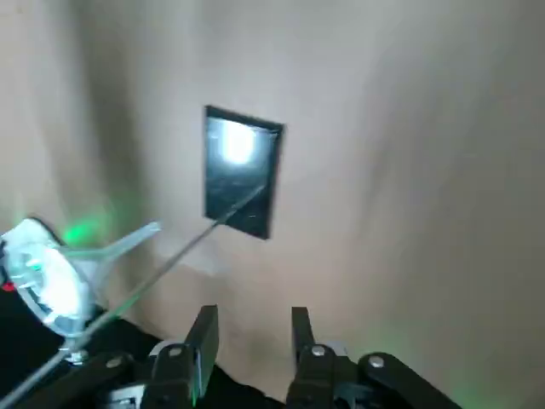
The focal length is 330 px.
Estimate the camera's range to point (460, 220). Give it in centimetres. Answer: 43.0 centimetres.
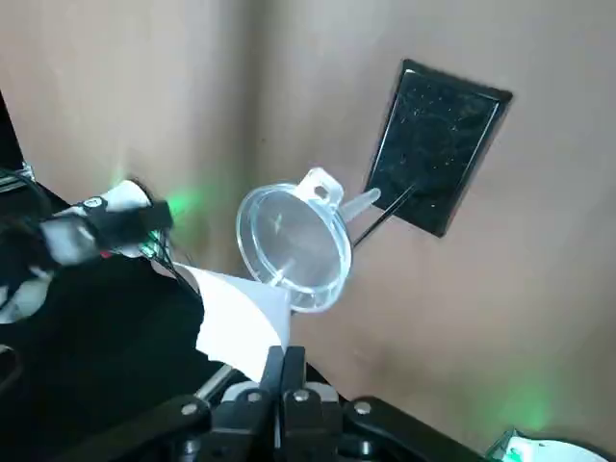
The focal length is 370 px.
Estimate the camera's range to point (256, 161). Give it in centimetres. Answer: 67.6 centimetres.
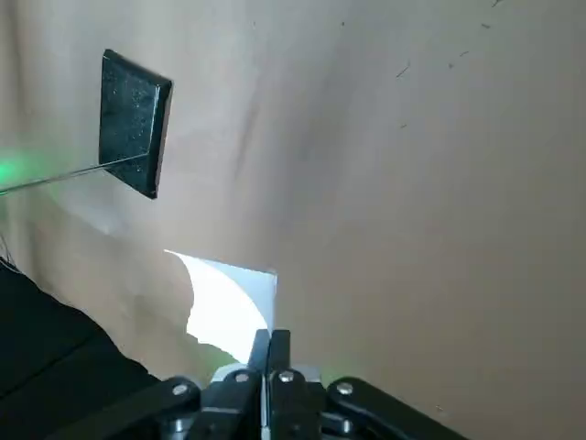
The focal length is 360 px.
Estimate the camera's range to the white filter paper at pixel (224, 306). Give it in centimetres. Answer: 18.1 centimetres.
